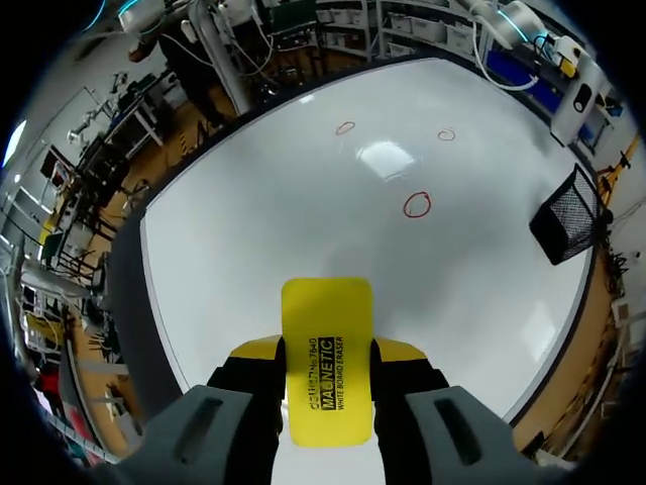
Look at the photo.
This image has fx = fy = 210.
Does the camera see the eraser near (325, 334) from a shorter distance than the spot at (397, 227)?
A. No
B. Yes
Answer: B.
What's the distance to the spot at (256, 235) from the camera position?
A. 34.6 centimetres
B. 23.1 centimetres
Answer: B.
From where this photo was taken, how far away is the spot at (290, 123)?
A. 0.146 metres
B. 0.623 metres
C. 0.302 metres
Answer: C.
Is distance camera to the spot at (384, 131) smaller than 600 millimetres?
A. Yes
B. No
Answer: A.
